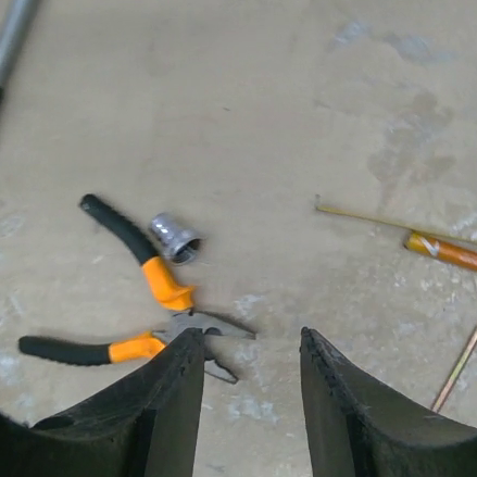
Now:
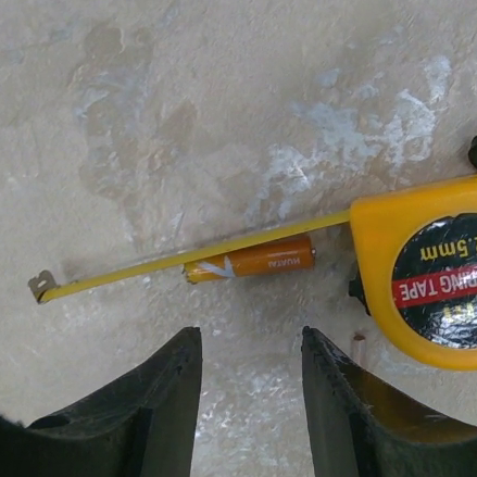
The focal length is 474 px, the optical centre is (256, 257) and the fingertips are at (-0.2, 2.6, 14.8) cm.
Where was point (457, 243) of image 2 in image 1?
out of view
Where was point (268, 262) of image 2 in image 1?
[459, 256]
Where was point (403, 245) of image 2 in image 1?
out of view
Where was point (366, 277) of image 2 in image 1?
out of view
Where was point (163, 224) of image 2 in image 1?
[401, 209]
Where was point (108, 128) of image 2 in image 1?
[401, 144]
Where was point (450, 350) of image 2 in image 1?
out of view
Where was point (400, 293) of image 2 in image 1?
out of view
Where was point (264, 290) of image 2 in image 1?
[441, 273]
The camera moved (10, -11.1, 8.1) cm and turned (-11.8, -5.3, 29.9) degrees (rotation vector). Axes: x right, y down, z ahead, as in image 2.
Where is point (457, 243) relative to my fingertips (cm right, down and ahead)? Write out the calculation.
In image 1: out of view, so can't triangulate
Depth by eye ≈ 13.0 cm
Right of the camera = (x − centre x) × depth ÷ focal length = (457 − 256) × 13.0 ÷ 474 = 5.5 cm
Down from the camera = (y − centre y) × depth ÷ focal length = (243 − 257) × 13.0 ÷ 474 = -0.4 cm
Offset = (right, down, depth) − fingertips = (5.5, -0.4, 13.0) − (-0.2, 2.6, 14.8) = (5.7, -3.0, -1.8) cm
Is that point where the fingertips would close? no
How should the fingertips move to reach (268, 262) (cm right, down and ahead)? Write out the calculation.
In image 1: (459, 256)
Lens distortion: small
Without the rotation = (459, 256) rotated by (11.8, 5.3, -29.9) degrees = (465, 35)
Disparity in y = 35 − 262 = -227 px
Pixels from centre = 35 − 257 = -222 px
Depth = (focal length × move down − pixels from centre × move ahead) ÷ disparity = (474 × (-11.1) − (-222) × 8.1) ÷ (-227) = (-5261.4 − (-1798.2)) ÷ (-227) = -3463.2 ÷ (-227) = 15.3 cm
Right of the camera = (x − centre x) × depth ÷ focal length = (268 − 256) × 15.3 ÷ 474 = 0.4 cm
Down from the camera = (y − centre y) × depth ÷ focal length = (262 − 257) × 15.3 ÷ 474 = 0.2 cm
Offset = (right, down, depth) − fingertips = (0.4, 0.2, 15.3) − (-0.2, 2.6, 14.8) = (0.6, -2.4, 0.5) cm
Is that point where the fingertips would close? no
